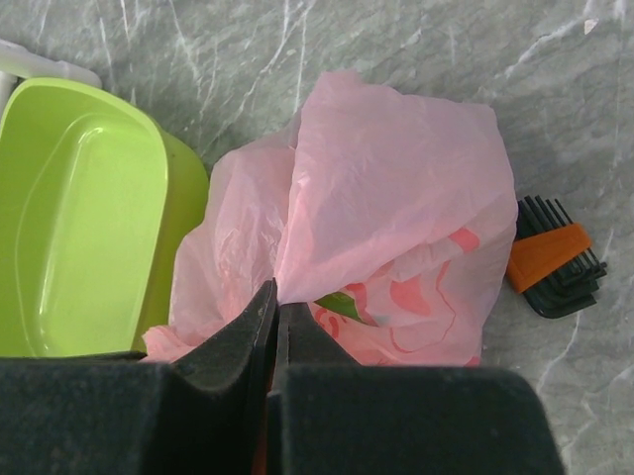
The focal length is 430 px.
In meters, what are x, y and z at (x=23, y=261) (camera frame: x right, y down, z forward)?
(-0.361, 0.030, 0.507)

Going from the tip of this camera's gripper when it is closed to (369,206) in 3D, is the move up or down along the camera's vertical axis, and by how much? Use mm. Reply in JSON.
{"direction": "up", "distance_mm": 29}

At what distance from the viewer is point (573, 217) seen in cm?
26.7

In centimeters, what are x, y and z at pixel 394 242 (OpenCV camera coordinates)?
(2.8, 0.2, 15.6)

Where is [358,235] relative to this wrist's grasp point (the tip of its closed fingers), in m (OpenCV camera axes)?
(0.026, -0.019, 0.001)

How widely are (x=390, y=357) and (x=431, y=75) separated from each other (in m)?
0.215

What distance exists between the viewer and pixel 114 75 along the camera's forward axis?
1.562 ft

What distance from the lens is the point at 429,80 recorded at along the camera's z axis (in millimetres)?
309

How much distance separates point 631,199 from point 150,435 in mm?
298

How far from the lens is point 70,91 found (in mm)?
388

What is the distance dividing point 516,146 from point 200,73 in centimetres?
29.5

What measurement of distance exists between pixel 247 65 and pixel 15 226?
1.118ft

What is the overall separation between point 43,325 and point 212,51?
0.404 meters

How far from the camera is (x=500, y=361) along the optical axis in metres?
0.285

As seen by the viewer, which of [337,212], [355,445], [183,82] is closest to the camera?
[355,445]

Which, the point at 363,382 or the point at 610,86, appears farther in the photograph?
the point at 610,86

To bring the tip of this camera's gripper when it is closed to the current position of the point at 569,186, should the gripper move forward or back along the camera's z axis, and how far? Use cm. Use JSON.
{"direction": "forward", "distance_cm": 12.0}

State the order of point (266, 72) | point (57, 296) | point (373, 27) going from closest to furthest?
point (373, 27) < point (266, 72) < point (57, 296)

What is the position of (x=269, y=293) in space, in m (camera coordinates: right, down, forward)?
(-0.014, 0.017, 0.128)

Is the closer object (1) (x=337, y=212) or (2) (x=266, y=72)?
(1) (x=337, y=212)

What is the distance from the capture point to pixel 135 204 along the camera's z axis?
453 millimetres

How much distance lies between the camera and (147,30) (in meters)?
0.452

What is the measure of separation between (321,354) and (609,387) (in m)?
0.252

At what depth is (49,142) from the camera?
0.481 metres

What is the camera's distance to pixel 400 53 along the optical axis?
1.049ft

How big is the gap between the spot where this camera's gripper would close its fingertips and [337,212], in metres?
0.033

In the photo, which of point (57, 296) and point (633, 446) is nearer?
point (633, 446)
